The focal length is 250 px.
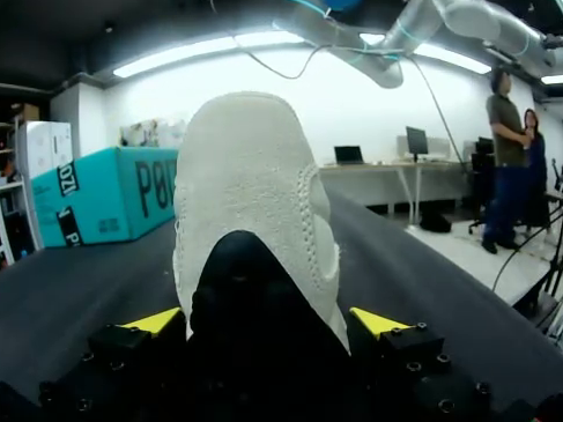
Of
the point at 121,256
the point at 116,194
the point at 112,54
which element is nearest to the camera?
the point at 121,256

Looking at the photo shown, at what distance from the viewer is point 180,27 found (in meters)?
2.34

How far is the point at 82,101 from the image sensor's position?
7.880 ft

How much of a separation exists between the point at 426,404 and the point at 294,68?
353.2cm

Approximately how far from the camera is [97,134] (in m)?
2.81

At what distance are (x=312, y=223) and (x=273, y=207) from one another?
0.02 meters

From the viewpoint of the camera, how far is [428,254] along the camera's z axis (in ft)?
0.70

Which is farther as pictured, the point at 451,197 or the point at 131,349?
the point at 451,197

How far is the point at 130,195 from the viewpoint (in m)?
0.34

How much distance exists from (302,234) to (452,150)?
4253 mm

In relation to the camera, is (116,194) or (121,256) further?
(116,194)

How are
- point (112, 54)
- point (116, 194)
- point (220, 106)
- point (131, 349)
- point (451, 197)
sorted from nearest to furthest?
point (131, 349) → point (220, 106) → point (116, 194) → point (112, 54) → point (451, 197)

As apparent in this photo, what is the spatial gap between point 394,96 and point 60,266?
3832 mm

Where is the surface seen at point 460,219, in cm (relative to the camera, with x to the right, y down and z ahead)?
(250.5, 7.1, 274.0)

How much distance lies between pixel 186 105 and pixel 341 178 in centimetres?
237.2

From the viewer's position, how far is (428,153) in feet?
9.60

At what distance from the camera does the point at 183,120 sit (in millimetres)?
2943

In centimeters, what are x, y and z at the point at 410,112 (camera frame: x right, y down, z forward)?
(192.7, -147.2, 305.3)

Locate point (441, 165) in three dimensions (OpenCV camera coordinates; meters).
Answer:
(2.029, -0.596, 2.593)

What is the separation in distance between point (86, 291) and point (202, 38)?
321.8cm

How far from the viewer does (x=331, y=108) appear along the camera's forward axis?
119.88 inches

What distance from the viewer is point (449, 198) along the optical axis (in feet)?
10.54

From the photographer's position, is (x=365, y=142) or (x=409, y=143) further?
(x=365, y=142)
